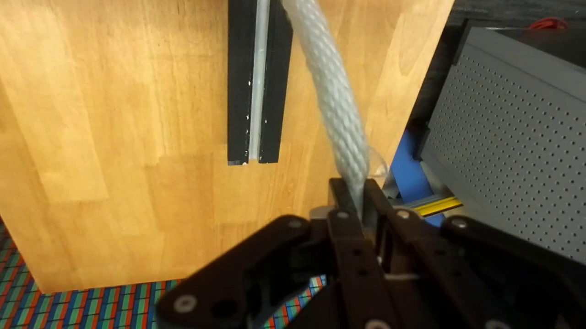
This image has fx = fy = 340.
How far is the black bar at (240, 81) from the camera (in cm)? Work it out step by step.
Actual size ≈ 2.6 cm
Edges: (227, 81), (251, 82)
Apparent size = √((251 − 227)² + (82 − 81)²) = 24 px
Distance = focal length × actual size / apparent size = 340 × 2.6 / 24 = 36.8 cm
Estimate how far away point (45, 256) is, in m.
0.539
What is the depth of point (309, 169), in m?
0.555
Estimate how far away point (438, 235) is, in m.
0.110
